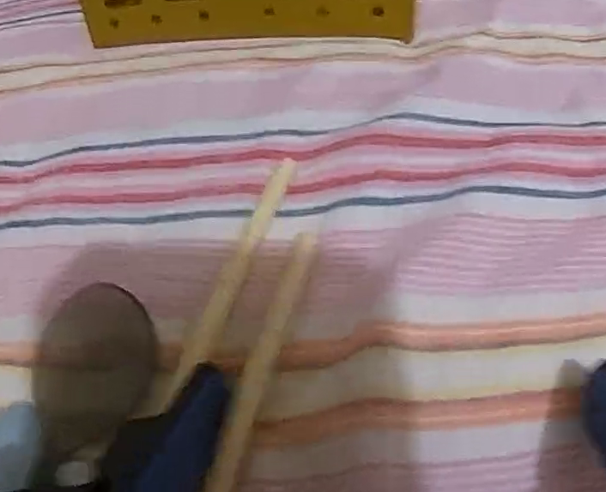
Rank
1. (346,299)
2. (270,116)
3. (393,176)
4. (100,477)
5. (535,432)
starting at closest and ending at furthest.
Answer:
(100,477) → (535,432) → (346,299) → (393,176) → (270,116)

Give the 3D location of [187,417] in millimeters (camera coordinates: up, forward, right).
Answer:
(-32, 96, -23)

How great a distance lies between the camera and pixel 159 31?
217 mm

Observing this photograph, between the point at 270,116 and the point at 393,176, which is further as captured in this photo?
the point at 270,116

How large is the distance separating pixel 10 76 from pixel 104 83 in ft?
0.204

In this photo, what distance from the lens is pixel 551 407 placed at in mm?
107

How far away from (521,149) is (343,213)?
0.061 m

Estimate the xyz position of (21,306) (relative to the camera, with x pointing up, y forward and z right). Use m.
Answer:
(-0.018, 0.141, -0.085)

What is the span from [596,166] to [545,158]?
0.017 metres

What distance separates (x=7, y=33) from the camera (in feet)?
0.794

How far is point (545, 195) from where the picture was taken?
0.467ft

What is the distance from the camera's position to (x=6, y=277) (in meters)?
0.148

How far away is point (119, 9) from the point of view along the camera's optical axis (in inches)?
8.27

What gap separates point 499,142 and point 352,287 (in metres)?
0.069

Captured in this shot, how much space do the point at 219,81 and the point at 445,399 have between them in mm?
138

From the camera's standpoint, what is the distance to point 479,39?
193 mm

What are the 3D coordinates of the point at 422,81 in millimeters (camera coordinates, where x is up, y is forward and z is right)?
(58, 177, 41)

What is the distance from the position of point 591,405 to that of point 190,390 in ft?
0.274

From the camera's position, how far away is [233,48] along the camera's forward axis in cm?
20.9

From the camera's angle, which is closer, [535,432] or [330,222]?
[535,432]

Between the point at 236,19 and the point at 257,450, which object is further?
the point at 236,19

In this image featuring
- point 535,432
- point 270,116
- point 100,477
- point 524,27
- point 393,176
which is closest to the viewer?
point 100,477

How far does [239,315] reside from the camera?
13.2cm
